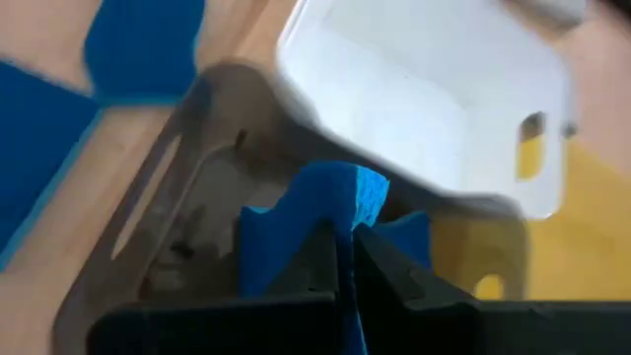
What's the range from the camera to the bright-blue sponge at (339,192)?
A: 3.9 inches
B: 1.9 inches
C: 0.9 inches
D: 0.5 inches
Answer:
A
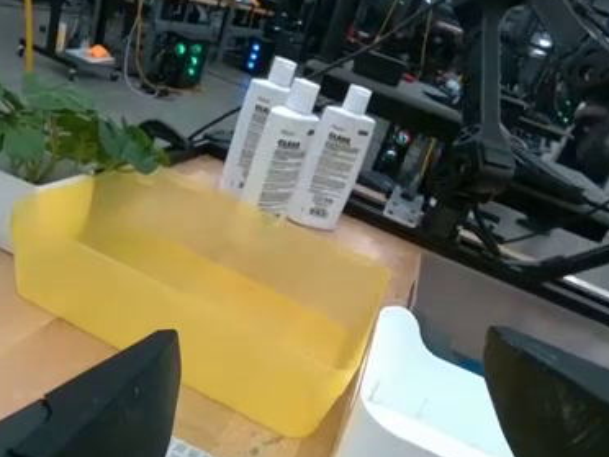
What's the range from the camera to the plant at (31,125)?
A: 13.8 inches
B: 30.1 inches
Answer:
A
